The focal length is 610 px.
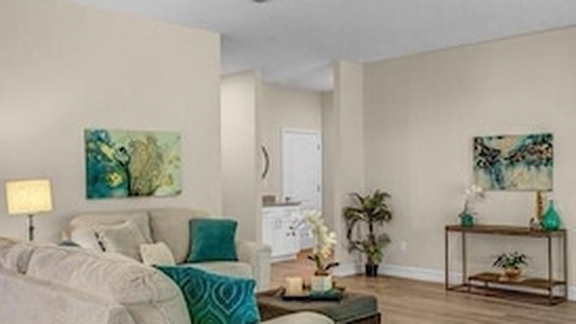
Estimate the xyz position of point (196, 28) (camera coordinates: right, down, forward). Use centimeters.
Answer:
(-85, -127, 596)

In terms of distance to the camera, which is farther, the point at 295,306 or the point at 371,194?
the point at 371,194

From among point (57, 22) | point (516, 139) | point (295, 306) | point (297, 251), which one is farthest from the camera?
point (297, 251)

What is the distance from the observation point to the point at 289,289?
4.07m

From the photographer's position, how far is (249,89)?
8.02 m

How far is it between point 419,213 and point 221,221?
9.02 ft

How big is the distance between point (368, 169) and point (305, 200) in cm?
230

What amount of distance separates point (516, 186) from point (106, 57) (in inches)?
163

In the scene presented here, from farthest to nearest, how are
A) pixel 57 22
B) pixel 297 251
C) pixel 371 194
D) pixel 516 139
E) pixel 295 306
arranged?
pixel 297 251 > pixel 371 194 > pixel 516 139 > pixel 57 22 > pixel 295 306

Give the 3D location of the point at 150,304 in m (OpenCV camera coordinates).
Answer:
(-0.48, 0.50, 2.19)

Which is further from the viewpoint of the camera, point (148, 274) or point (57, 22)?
point (57, 22)

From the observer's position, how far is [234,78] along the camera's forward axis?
830 centimetres

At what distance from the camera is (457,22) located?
18.3 feet

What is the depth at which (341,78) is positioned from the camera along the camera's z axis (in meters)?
7.44

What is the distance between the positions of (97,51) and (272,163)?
4384 mm

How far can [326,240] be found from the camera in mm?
4072

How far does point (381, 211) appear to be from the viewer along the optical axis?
7.22 metres

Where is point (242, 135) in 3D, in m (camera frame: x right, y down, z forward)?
(-0.56, -0.34, 8.12)

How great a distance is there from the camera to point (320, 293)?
158 inches

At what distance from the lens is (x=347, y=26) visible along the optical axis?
5775mm

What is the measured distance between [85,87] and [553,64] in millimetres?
4351

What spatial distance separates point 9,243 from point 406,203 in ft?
16.1
